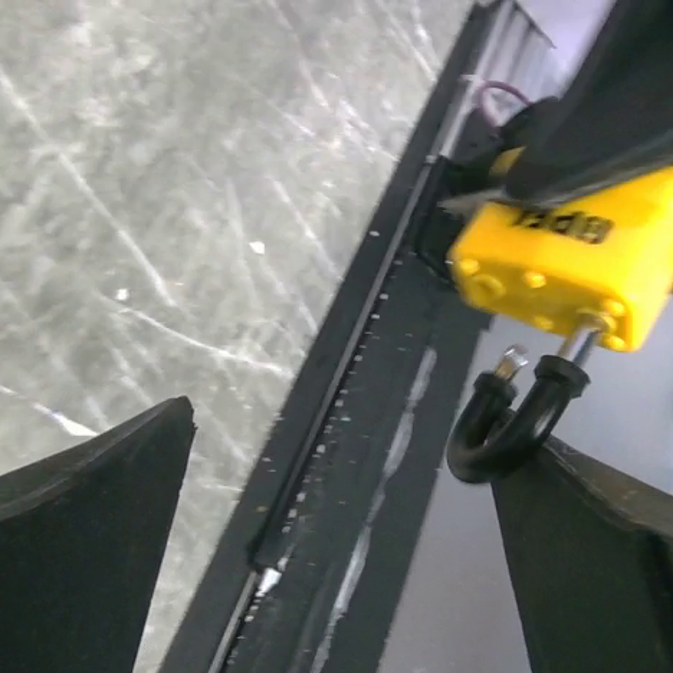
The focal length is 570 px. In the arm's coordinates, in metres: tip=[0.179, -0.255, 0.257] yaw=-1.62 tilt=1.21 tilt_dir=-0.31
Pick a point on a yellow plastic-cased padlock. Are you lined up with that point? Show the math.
Yellow plastic-cased padlock: pixel (607, 255)
Spot straight below the gripper: (131, 454)
Error right in the picture ≈ 0.021 m
Error up in the picture ≈ 0.027 m
Picture right, in the arm's axes = (cos(yaw), sin(yaw)) = (cos(-1.62), sin(-1.62)) = (-0.049, -0.999)
Picture up, in the arm's axes = (-sin(yaw), cos(yaw)) = (0.999, -0.049)
Move = error right × picture right + error up × picture up = 0.021 × (-0.049, -0.999) + 0.027 × (0.999, -0.049) = (0.026, -0.022) m
Target = tip + move = (0.179, -0.255) + (0.026, -0.022) = (0.205, -0.277) m
Length of the move = √(0.026² + (-0.022)²) = 0.034 m
Lined up (within 0.02 m)? 0.034 ≥ 0.02, so no
